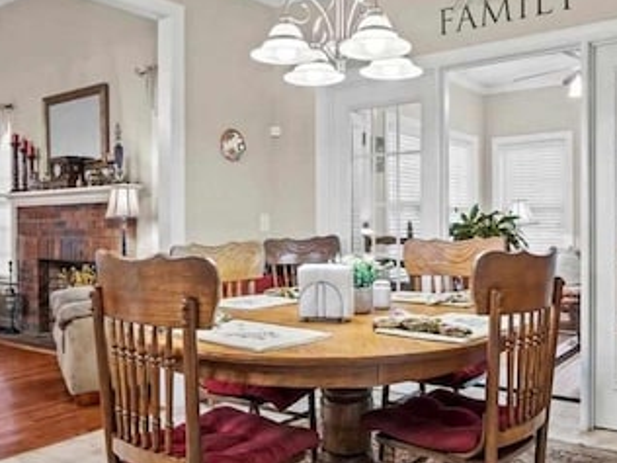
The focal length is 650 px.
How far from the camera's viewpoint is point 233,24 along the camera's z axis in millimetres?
4477

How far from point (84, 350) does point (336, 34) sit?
250cm

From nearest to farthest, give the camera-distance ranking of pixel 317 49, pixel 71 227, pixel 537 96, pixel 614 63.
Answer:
pixel 317 49, pixel 614 63, pixel 71 227, pixel 537 96

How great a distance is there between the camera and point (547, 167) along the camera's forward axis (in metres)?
7.85

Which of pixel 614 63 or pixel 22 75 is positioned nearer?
pixel 614 63

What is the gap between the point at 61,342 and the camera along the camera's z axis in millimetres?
4042

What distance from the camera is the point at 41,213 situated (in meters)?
6.33

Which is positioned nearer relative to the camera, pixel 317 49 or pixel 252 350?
pixel 252 350

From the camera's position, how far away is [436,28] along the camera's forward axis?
3.98m

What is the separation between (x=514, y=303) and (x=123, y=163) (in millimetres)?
4458

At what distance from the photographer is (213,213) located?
4.32 metres

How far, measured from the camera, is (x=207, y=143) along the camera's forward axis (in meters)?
4.28

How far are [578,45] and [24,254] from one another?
5418 mm

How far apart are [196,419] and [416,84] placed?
122 inches

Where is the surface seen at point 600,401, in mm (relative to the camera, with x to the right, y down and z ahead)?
(1574, 914, 3387)

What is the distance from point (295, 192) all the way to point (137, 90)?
1799mm

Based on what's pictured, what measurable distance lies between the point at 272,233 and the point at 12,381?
2074 millimetres

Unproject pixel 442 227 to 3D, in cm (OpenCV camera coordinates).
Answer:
(86, -2, 407)

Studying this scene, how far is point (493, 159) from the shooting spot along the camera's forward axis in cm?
824

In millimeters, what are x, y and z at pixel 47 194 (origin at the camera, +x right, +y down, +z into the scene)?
(-2393, -340, 6105)

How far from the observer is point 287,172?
475 cm

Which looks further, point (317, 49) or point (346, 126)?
point (346, 126)

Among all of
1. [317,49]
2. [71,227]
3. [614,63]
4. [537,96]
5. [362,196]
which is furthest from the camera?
[537,96]
